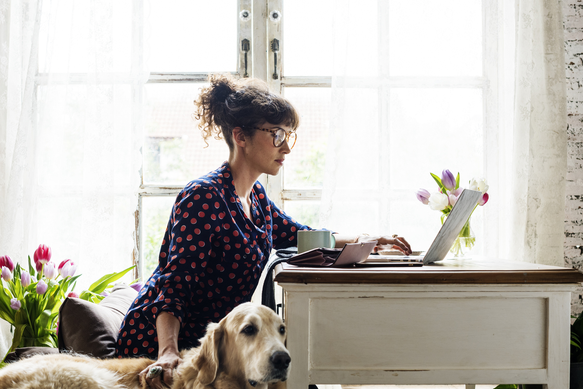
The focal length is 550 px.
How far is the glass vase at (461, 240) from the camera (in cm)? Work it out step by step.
Edges: (469, 220), (450, 252)
Physical size ≈ 15.9 cm
Apparent size = √((469 - 450)² + (252 - 220)²) = 37 px
Depth = focal length · physical size / apparent size = 550 · 15.9 / 37 = 236.4 cm
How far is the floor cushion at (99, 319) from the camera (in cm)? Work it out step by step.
Edges: (59, 350), (136, 291)
Physical size ≈ 36.6 cm
Apparent size = √((136 - 59)² + (350 - 291)²) = 97 px
Depth = focal length · physical size / apparent size = 550 · 36.6 / 97 = 207.5 cm
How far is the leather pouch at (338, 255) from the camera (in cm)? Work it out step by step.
Edges: (287, 262), (371, 251)
Physical size ≈ 26.5 cm
Apparent size = √((371 - 287)² + (262 - 251)²) = 85 px
Depth = focal length · physical size / apparent size = 550 · 26.5 / 85 = 171.5 cm
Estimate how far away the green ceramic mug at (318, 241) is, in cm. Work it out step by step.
Edges: (297, 242), (335, 240)
Physical size ≈ 14.3 cm
Apparent size = √((335 - 297)² + (242 - 240)²) = 38 px
Depth = focal length · physical size / apparent size = 550 · 14.3 / 38 = 207.0 cm
